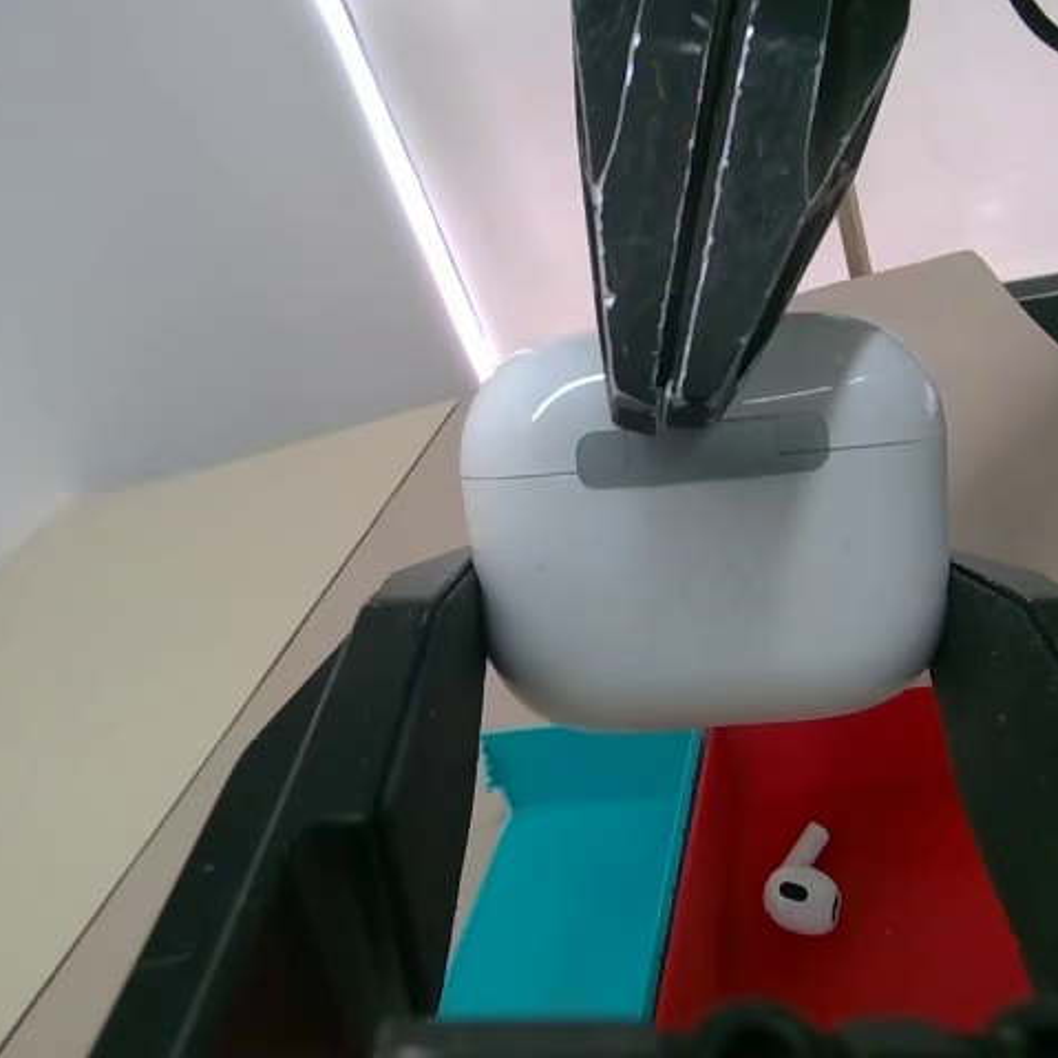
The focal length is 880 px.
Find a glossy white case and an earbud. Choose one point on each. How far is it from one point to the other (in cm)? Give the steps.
Glossy white case: at (780, 595), depth ≈ 9.0 cm
Earbud: at (800, 893), depth ≈ 20.9 cm
Offset in the image plane ≈ 8.5 cm
Depth offset = 20.9 - 9.0 = 11.9 cm
Straight-line distance = √(offset in the image plane² + depth offset²) = √(8.5² + 11.9²) = 14.6 cm
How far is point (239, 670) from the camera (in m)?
0.427
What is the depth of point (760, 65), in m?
0.070
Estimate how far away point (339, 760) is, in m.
0.064
